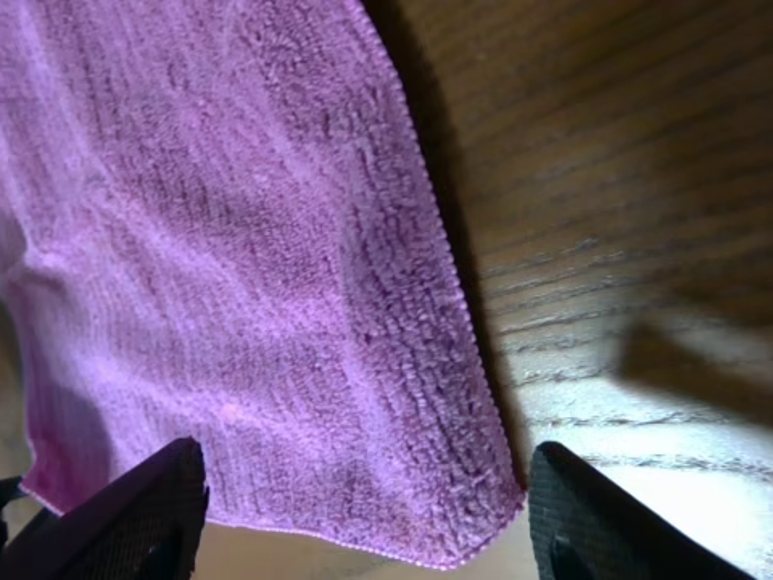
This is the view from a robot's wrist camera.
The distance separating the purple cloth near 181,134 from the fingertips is 12.4 cm.
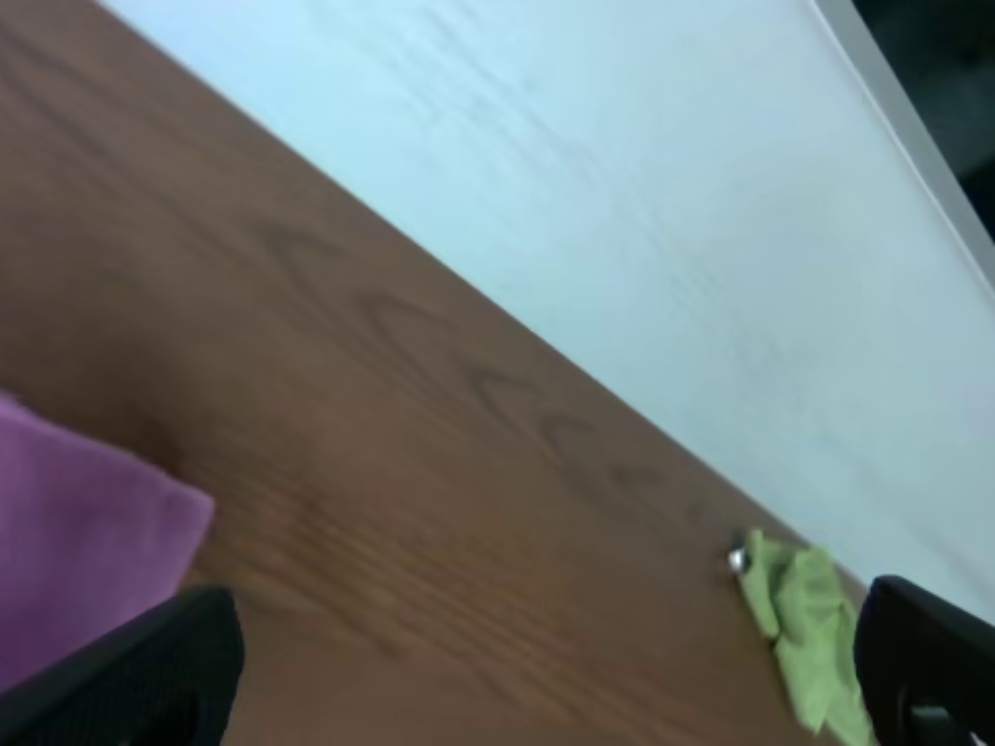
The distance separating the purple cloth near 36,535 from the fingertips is 21.8 cm.
